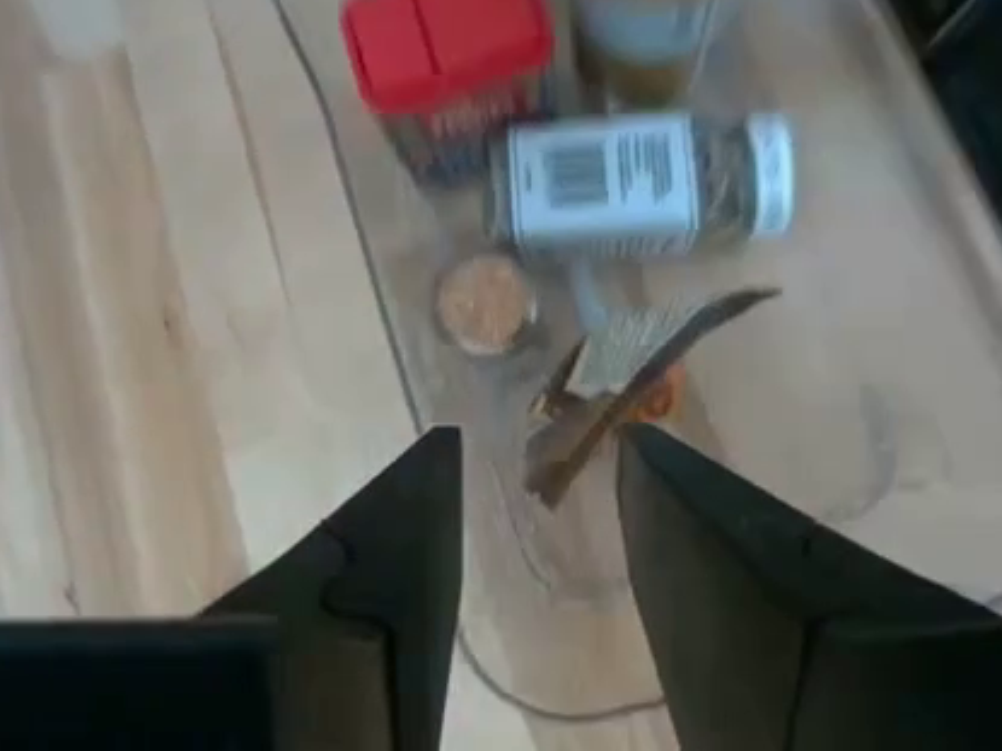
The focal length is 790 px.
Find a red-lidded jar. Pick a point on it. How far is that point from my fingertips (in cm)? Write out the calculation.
Where the fingertips would meet: at (550, 460), depth ~ 11.0 cm
Red-lidded jar: at (450, 25), depth ~ 25.1 cm
Ahead = object depth - fingertip depth = 25.1 - 11.0 = 14.1 cm
Right of the fingertips ~ -1.9 cm
Down from the fingertips ~ -11.5 cm
Straight-line distance = sqrt(ahead**2 + right**2 + down**2) = sqrt(14.1**2 + (-1.9)**2 + (-11.5)**2) = 18.3 cm
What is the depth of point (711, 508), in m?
0.079
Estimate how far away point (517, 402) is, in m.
0.311
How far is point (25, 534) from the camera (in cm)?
33.0
